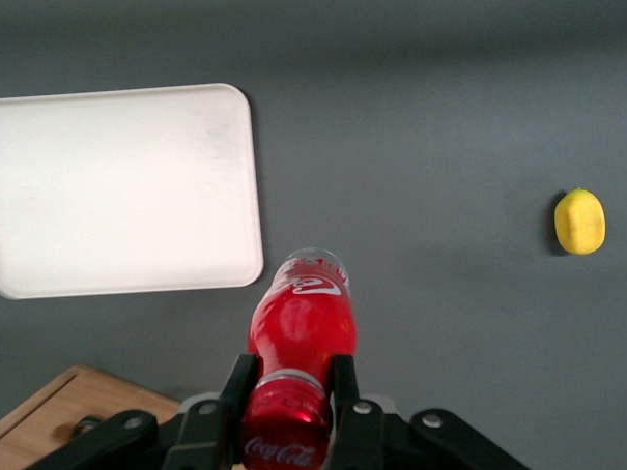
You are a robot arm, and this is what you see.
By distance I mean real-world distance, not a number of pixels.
Prompt: Please determine how far apart the spot at pixel (261,123) and the spot at pixel (131,51) are.
Response: 18.8 cm

Prompt: Tell me the distance between the camera and the spot at pixel (473,184).
Response: 53.4 cm

Prompt: How far is the spot at pixel (261,123) from where the picture was taken?
Response: 52.3 cm

Prompt: Tell me the distance from the viewpoint to the spot at pixel (320,65).
Response: 51.1 cm

Prompt: What's the depth of the spot at pixel (624,219) in this frame?
Response: 53.8 cm

